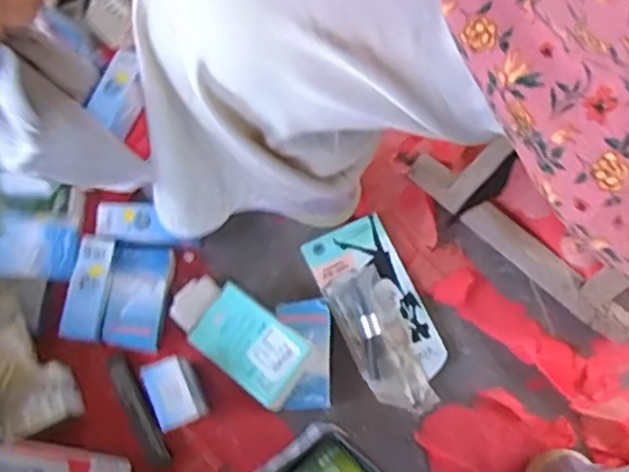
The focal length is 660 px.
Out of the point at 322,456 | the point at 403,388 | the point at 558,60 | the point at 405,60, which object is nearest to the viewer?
the point at 558,60

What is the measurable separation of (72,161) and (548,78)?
0.316 meters

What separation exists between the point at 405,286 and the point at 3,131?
0.438m

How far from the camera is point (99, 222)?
0.666 m

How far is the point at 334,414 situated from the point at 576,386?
0.831 ft

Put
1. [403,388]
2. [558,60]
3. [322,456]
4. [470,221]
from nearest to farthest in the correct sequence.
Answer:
1. [558,60]
2. [322,456]
3. [403,388]
4. [470,221]

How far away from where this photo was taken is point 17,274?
65.3 cm

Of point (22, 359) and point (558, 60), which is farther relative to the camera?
point (22, 359)

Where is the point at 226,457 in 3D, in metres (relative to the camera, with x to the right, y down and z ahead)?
(-0.089, 0.225, 0.669)

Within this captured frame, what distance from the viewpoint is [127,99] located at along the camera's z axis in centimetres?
72.6

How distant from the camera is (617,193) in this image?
25.3 centimetres

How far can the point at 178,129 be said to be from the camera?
44.5 cm

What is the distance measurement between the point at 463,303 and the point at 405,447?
162mm

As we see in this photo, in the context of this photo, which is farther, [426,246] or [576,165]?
[426,246]

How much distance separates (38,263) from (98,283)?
2.42 inches

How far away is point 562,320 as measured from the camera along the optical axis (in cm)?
69.7

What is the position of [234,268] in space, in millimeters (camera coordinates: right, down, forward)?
(-87, 36, 722)

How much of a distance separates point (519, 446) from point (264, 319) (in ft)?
0.982

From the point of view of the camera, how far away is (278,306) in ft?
2.214

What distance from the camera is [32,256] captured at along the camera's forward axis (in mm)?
643

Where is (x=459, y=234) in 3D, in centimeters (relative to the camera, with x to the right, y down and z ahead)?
(16.4, -0.2, 74.1)

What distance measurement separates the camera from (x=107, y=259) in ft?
2.169

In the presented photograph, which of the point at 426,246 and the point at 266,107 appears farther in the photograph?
the point at 426,246
